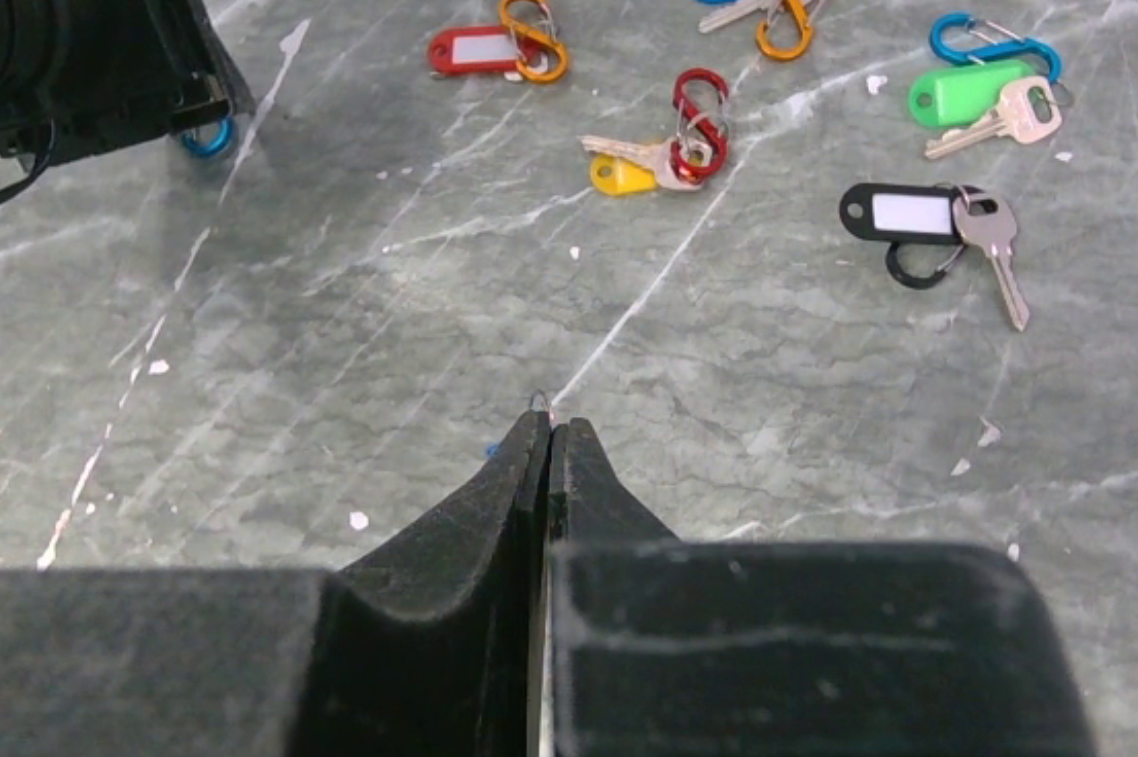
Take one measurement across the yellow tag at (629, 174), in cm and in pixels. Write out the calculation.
Actual size ≈ 2.5 cm
Endpoints: (591, 174), (653, 174)
Size in the image = 653 - 591 = 62 px
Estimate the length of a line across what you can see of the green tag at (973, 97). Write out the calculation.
Actual size ≈ 2.1 cm
Endpoints: (969, 66), (976, 120)
Size in the image = sqrt((976 - 969)^2 + (120 - 66)^2) = 54 px
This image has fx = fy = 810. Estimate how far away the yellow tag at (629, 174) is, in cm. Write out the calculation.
Distance from the camera = focal length * actual size / size in the image = 810 * 2.5 / 62 = 32.7 cm
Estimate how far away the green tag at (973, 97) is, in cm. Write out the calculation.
Distance from the camera = focal length * actual size / size in the image = 810 * 2.1 / 54 = 31.5 cm
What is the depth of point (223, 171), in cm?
35.9
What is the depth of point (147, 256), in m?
0.351
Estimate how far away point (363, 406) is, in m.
0.314
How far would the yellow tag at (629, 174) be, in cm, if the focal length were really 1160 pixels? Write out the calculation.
Distance from the camera = focal length * actual size / size in the image = 1160 * 2.5 / 62 = 46.8 cm
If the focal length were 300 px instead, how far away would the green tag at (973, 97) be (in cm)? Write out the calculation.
Distance from the camera = focal length * actual size / size in the image = 300 * 2.1 / 54 = 11.7 cm
